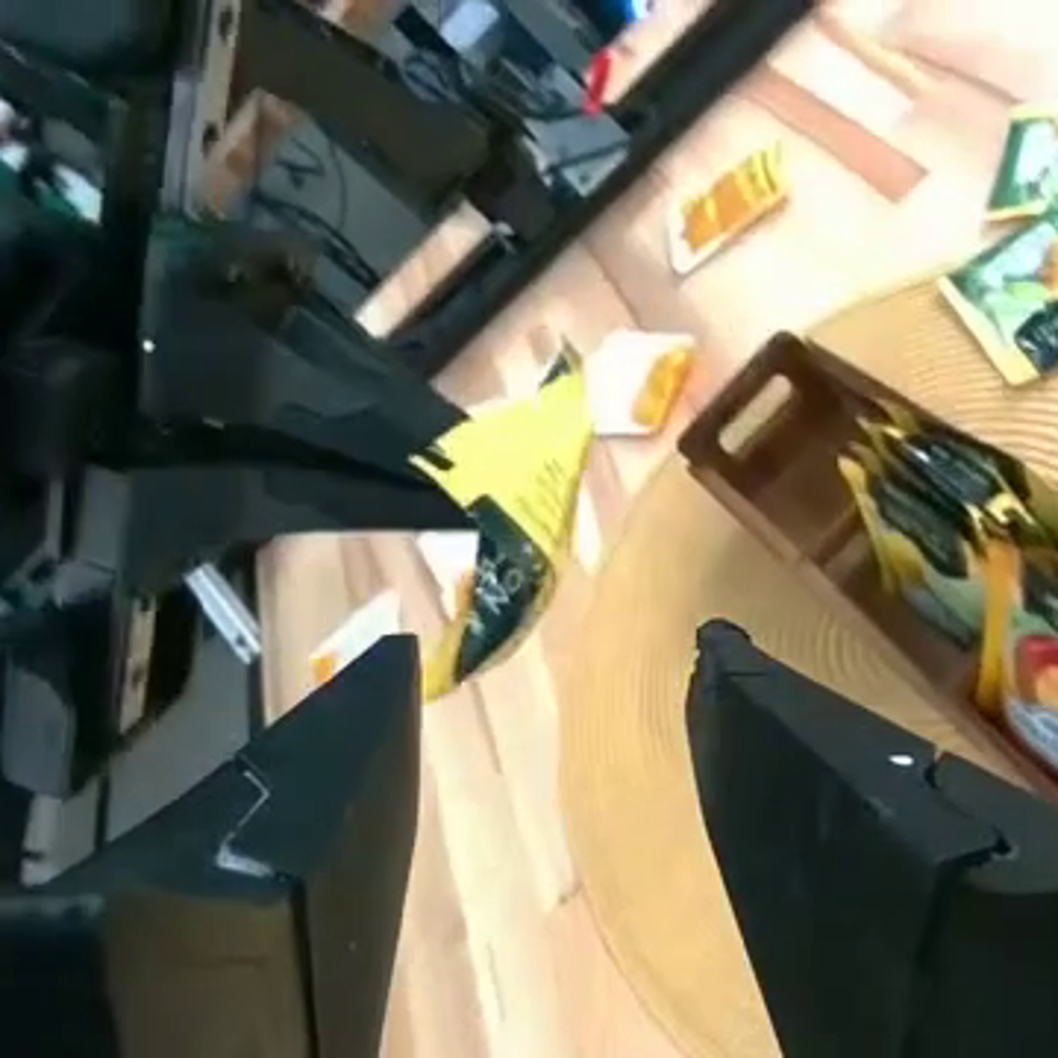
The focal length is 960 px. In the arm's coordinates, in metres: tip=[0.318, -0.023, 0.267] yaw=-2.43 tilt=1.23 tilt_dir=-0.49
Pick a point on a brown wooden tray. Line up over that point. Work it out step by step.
Brown wooden tray: at (756, 412)
Going straight down, the gripper lands: right of the picture
Error right in the picture ≈ -0.062 m
Error up in the picture ≈ 0.256 m
Picture right, in the arm's axes = (cos(yaw), sin(yaw)) = (cos(-2.43), sin(-2.43)) = (-0.757, -0.653)
Picture up, in the arm's axes = (-sin(yaw), cos(yaw)) = (0.653, -0.757)
Move = error right × picture right + error up × picture up = -0.062 × (-0.757, -0.653) + 0.256 × (0.653, -0.757) = (0.214, -0.153) m
Target = tip + move = (0.318, -0.023) + (0.214, -0.153) = (0.532, -0.176) m
Distance to move = √(0.214² + (-0.153)²) = 0.263 m
Lined up already (within 0.02 m)? 0.263 ≥ 0.02, so no
